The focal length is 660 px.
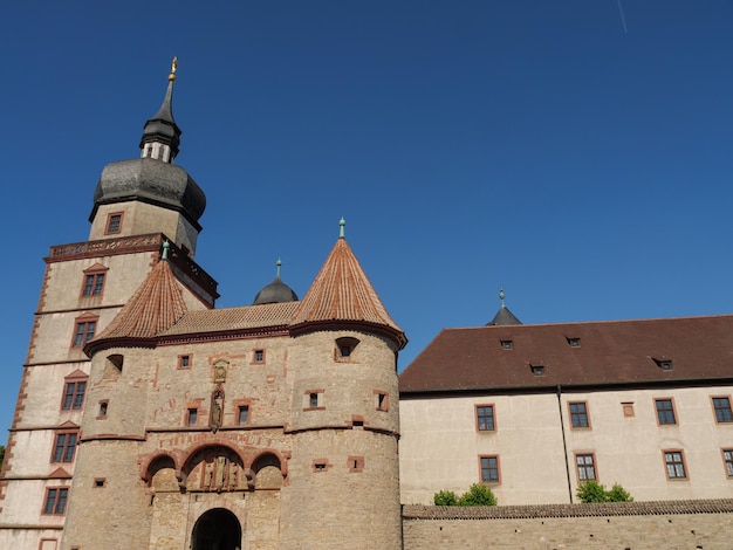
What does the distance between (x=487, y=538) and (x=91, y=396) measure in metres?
16.0

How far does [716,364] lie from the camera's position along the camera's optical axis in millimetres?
30656

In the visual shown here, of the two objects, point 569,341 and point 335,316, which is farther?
point 569,341

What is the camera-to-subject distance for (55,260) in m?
33.7

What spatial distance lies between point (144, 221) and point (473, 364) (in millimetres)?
18383

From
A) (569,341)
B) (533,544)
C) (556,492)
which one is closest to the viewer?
(533,544)

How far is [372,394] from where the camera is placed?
78.0 ft

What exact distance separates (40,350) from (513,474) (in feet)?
74.6

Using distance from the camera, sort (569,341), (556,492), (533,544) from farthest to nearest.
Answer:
1. (569,341)
2. (556,492)
3. (533,544)

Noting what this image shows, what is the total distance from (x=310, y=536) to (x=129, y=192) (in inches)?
836

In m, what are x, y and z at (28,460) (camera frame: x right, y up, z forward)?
(-14.95, -8.21, 29.08)

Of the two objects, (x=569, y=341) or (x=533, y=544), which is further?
(x=569, y=341)

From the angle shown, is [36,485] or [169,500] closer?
[169,500]

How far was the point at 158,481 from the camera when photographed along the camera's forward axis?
2456 cm

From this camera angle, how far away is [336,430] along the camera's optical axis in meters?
22.9

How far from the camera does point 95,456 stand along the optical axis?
80.4 feet

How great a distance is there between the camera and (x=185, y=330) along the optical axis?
26.7 m

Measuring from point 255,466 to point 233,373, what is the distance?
3.66m

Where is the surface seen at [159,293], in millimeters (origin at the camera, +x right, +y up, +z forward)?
(-9095, -799, 28922)

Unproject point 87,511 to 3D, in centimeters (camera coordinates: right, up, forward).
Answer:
(-1002, -851, 2358)

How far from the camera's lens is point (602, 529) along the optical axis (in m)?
23.1

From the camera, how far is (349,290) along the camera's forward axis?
25.9m

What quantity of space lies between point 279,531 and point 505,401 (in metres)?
12.6
